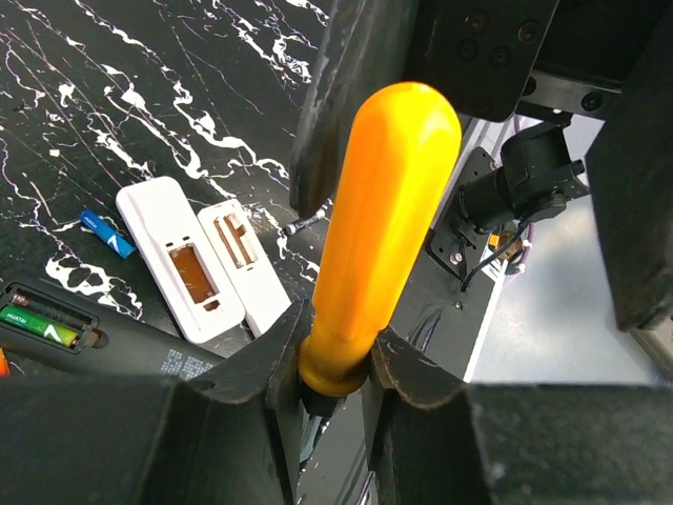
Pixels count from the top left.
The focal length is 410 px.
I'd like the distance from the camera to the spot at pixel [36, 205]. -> 0.289 m
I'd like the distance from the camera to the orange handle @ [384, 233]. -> 0.068 m
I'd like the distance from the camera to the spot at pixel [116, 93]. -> 0.341 m
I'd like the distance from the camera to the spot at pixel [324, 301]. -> 0.086 m
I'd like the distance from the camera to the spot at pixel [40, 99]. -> 0.310 m
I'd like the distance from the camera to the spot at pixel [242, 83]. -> 0.406 m
